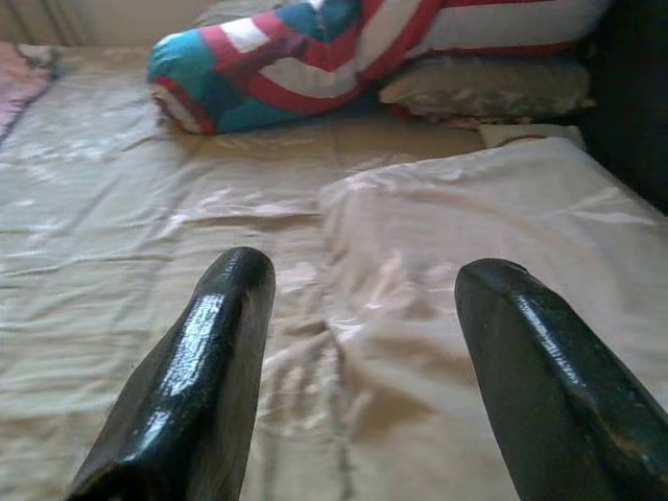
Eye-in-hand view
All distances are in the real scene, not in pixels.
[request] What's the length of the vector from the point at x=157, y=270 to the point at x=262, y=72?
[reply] 427 millimeters
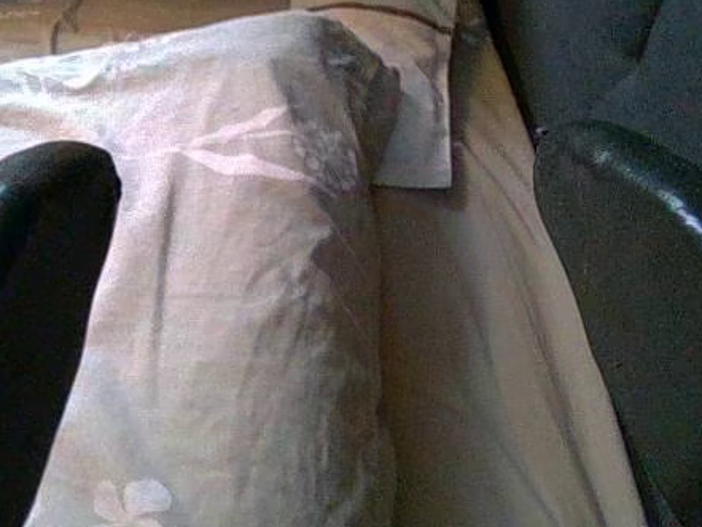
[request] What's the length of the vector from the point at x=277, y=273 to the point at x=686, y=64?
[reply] 230 millimeters
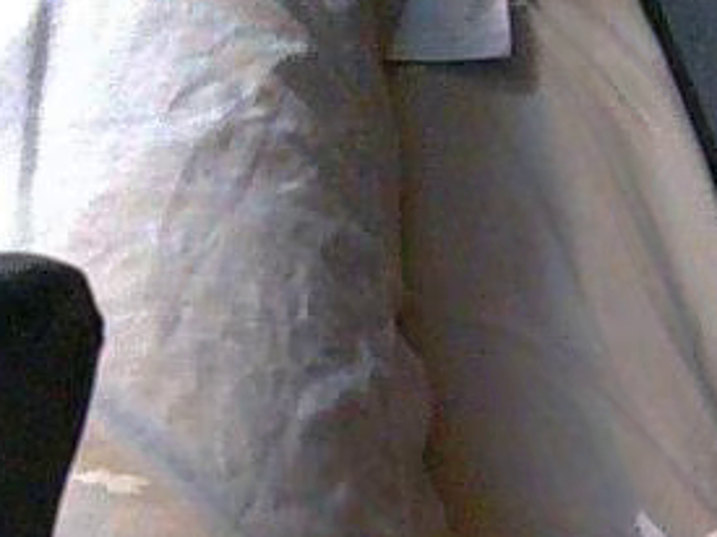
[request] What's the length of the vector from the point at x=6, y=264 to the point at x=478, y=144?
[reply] 453 millimeters
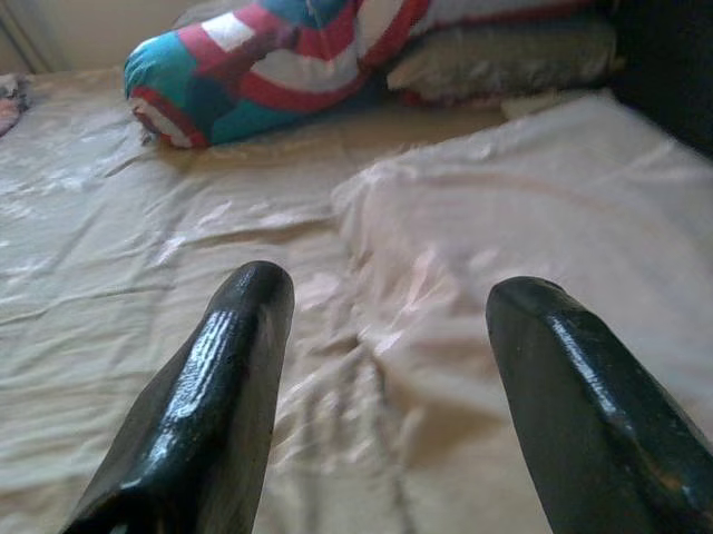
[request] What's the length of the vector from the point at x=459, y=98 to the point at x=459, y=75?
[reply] 56 millimeters
